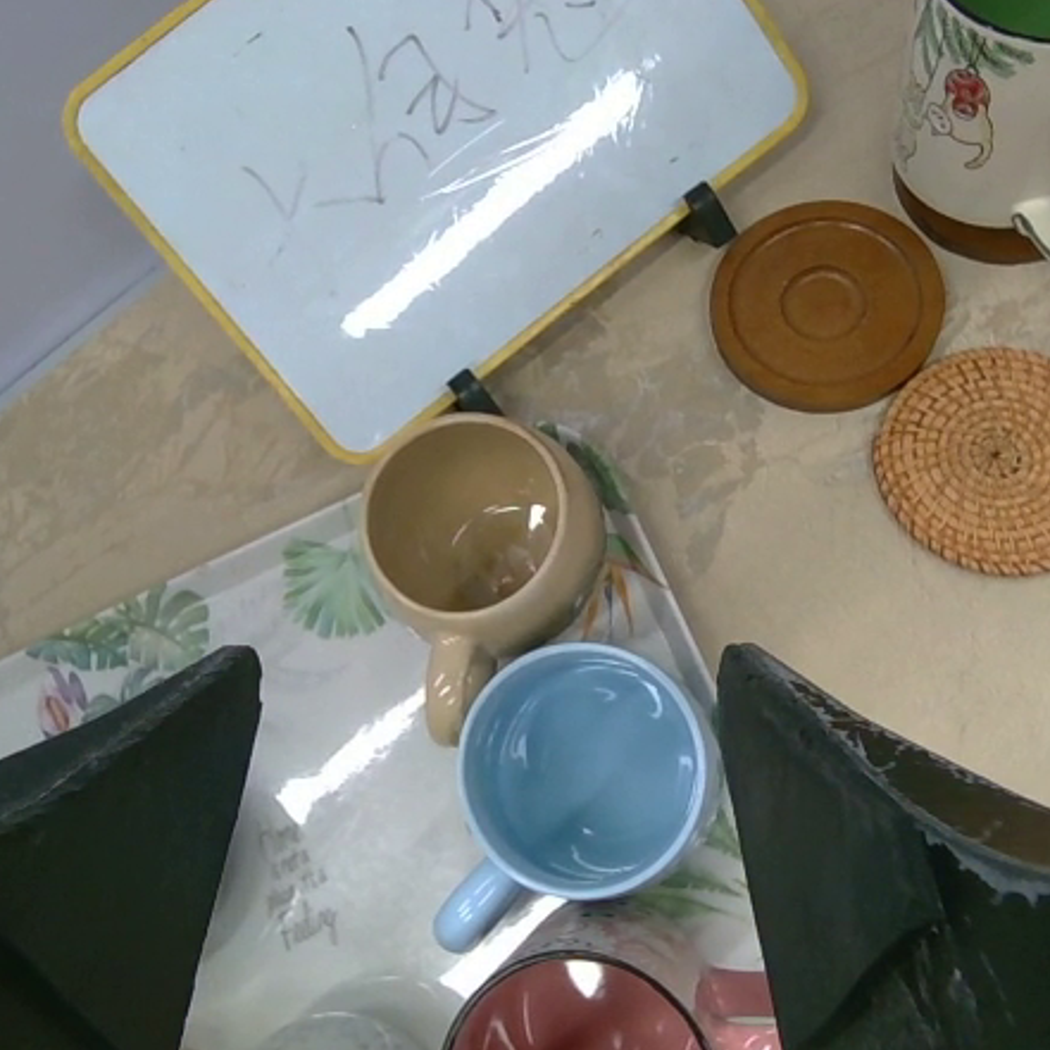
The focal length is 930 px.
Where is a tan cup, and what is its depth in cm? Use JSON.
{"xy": [482, 515], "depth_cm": 44.2}
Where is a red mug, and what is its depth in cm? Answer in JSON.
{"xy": [608, 989], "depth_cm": 28.0}
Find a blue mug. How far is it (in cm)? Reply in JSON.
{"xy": [586, 753], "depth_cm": 40.8}
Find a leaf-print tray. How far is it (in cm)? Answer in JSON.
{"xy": [348, 848], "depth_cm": 42.4}
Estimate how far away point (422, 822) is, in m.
0.421
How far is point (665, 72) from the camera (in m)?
0.445
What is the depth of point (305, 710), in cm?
44.7
